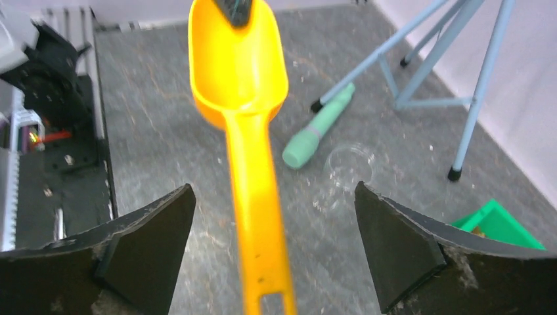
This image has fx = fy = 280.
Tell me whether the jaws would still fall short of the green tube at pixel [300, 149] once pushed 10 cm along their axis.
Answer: yes
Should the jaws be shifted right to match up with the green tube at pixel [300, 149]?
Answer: yes
